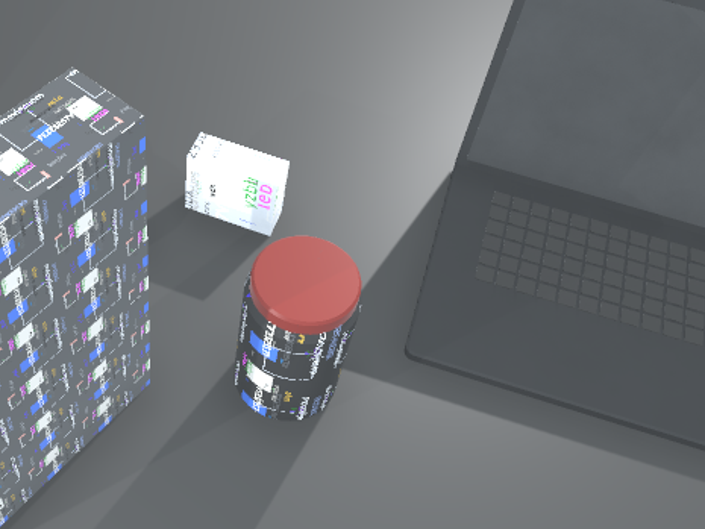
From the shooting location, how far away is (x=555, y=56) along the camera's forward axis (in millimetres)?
856

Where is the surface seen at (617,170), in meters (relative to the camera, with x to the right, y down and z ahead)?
(0.245, -0.086, 0.915)

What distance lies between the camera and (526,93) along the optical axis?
88.3 cm

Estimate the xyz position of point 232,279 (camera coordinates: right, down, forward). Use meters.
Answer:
(-0.107, 0.014, 0.832)

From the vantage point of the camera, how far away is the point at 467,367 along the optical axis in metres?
0.803

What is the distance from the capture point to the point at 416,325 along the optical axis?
82.1cm

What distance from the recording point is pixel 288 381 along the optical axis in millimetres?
699

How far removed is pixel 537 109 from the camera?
35.10 inches

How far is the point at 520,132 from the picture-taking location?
91.0cm

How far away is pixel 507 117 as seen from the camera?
903mm

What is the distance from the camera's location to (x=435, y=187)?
940 mm
